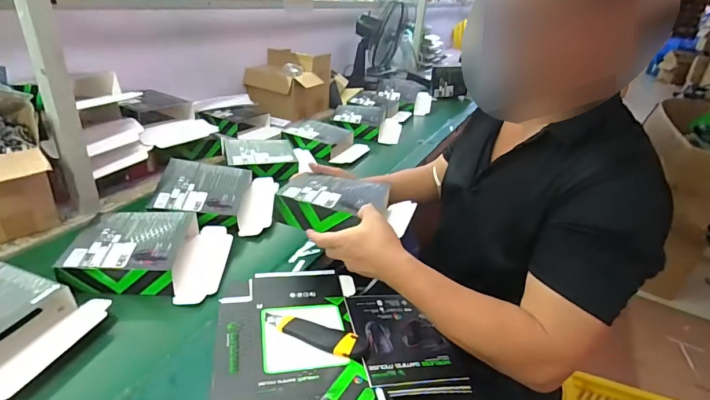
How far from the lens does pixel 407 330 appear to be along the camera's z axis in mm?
678

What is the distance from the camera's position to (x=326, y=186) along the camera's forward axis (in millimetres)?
779

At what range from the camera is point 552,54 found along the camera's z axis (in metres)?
0.57

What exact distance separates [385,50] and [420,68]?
0.49 meters

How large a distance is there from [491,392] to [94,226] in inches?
30.15

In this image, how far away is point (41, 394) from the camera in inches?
20.61

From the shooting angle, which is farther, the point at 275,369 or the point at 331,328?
the point at 331,328

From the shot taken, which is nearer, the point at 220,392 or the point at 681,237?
the point at 220,392

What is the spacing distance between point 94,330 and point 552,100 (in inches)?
29.89

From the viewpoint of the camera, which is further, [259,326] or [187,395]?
[259,326]

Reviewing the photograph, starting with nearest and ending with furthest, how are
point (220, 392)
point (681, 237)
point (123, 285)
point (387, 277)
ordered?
point (220, 392) → point (387, 277) → point (123, 285) → point (681, 237)

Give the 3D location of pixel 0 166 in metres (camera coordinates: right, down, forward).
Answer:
(-0.615, -0.059, 0.704)

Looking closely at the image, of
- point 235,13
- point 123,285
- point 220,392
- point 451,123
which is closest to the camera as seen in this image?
point 220,392

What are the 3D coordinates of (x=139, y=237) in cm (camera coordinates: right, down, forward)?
(-38.9, 6.9, 73.5)

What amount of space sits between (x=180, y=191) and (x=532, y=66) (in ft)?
2.38

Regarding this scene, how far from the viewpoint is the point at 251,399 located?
52.5 cm

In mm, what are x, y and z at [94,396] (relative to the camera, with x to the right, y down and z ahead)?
(-335, 253, 523)

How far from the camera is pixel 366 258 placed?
2.022 ft

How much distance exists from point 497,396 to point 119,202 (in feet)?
2.92

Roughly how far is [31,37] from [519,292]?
908 mm

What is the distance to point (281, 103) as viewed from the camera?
5.078 feet

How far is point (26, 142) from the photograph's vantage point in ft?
2.54

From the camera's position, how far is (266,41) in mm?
2509
